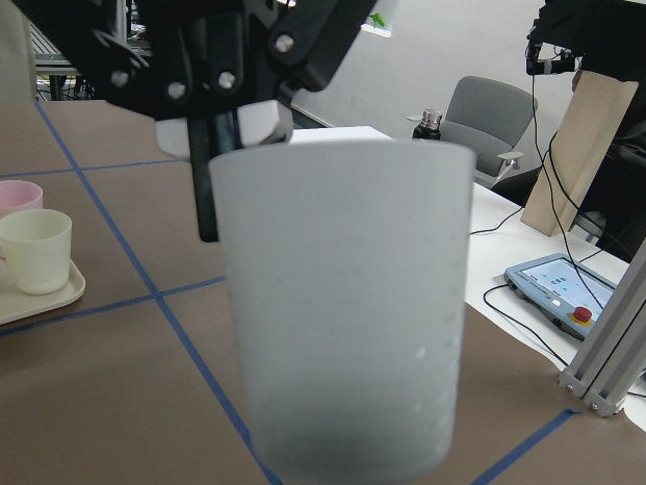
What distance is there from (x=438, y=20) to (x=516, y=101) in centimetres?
85.1

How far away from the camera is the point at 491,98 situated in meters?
2.410

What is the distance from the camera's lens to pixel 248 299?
0.400 feet

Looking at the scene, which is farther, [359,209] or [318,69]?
[318,69]

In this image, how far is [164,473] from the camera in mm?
422

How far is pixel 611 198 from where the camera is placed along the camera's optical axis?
1.483m

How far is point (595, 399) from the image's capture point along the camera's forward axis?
0.563m

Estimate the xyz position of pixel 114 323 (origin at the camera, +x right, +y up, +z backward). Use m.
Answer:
(-0.244, -0.095, -0.566)

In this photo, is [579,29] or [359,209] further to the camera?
[579,29]

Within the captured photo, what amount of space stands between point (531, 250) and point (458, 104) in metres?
1.591

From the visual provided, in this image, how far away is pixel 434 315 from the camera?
11.7 centimetres

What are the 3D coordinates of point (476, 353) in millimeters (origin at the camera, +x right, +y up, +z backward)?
(202, -145, -630)

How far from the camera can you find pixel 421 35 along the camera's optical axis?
2958mm

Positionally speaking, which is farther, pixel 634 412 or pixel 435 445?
pixel 634 412

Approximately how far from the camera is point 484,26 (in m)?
2.617

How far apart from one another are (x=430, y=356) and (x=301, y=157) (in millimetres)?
58

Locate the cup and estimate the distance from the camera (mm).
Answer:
(346, 328), 112 mm

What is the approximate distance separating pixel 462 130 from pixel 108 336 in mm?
2294
